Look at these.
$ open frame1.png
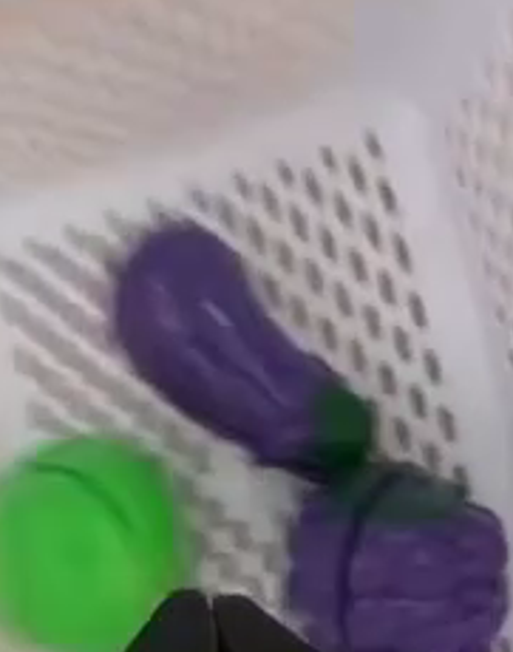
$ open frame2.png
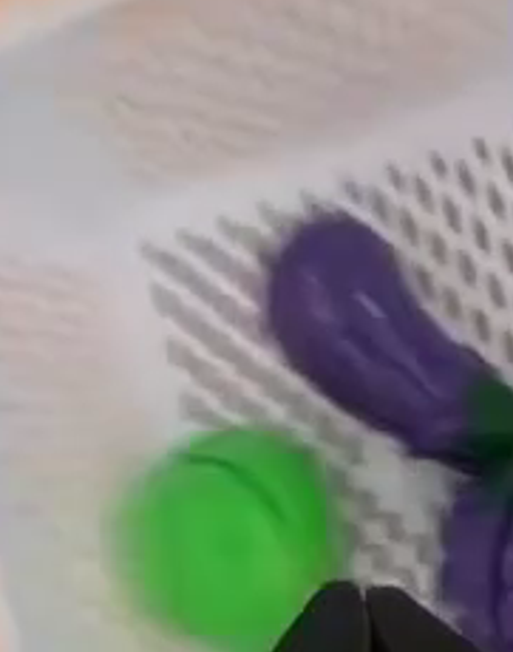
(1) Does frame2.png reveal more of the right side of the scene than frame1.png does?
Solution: No.
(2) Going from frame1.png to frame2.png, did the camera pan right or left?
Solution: Left.
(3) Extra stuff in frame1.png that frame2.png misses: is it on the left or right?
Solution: Right.
